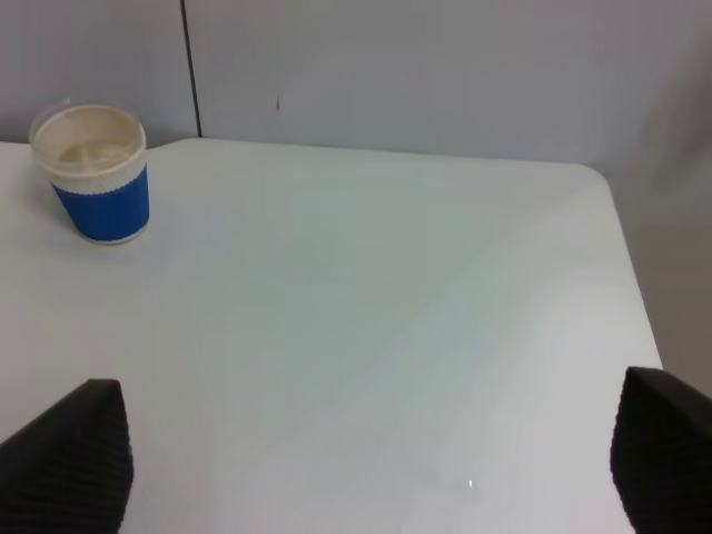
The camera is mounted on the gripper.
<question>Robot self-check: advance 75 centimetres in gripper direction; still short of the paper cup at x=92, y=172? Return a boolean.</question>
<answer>false</answer>
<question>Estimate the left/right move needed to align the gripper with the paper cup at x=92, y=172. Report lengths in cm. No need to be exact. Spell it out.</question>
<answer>left by eighteen centimetres</answer>
